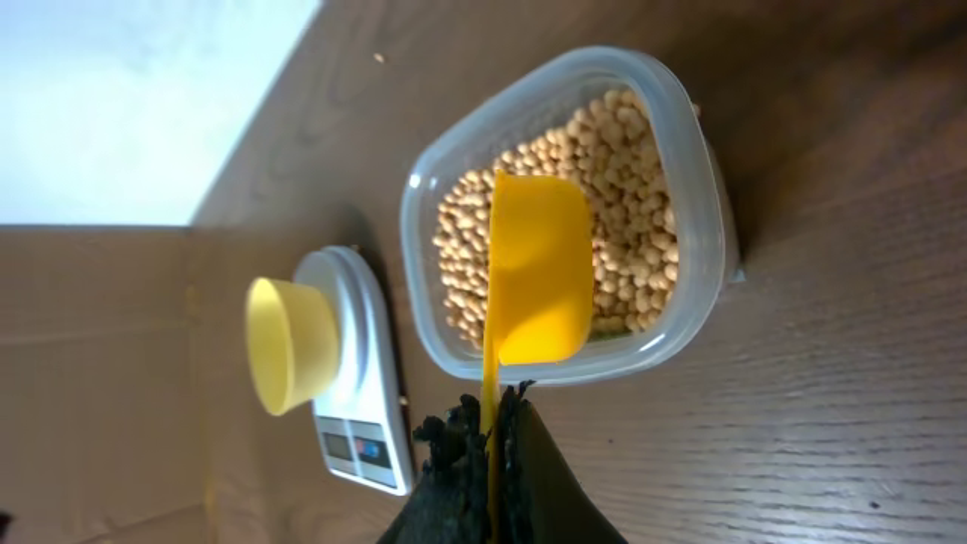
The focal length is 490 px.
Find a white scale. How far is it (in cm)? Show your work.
Location: (357, 416)
Opposite edges: (330, 246), (371, 486)
Apparent span = sqrt((371 - 330)**2 + (486 - 246)**2) = 243 px
Actual span ~ 21.9 cm
Depth = focal length * actual span / apparent span = 490 * 21.9 / 243 = 44.2 cm
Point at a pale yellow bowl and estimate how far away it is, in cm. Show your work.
Location: (290, 318)
Opposite edges: (289, 282), (296, 405)
Apparent span = sqrt((296 - 289)**2 + (405 - 282)**2) = 123 px
Actual span ~ 10.0 cm
Depth = focal length * actual span / apparent span = 490 * 10.0 / 123 = 39.8 cm
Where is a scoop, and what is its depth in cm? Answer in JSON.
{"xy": [541, 274], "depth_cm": 13.8}
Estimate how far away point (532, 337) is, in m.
0.14
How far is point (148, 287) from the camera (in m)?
1.05
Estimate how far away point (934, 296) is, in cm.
16.0
